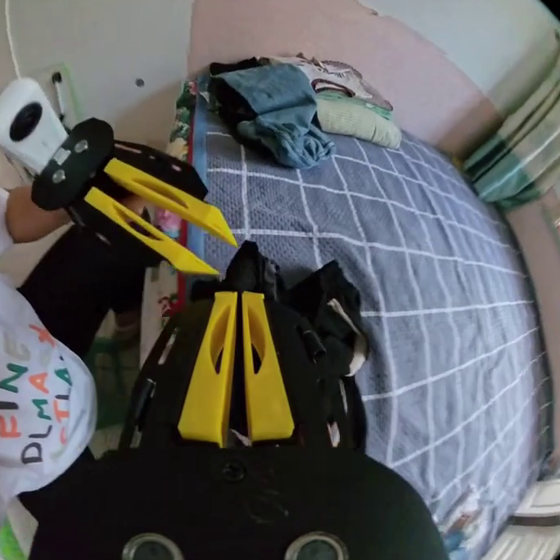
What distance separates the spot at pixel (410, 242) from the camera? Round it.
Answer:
It's roughly 69 centimeters from the lens.
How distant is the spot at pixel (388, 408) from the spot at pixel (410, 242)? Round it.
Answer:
roughly 50 centimeters
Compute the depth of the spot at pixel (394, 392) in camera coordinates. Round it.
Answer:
The camera is 49 centimeters from the spot at pixel (394, 392).
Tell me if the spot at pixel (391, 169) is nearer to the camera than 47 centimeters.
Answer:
No.
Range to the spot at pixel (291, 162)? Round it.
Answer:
About 58 centimeters.
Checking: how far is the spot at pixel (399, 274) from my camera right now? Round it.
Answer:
62 centimeters.
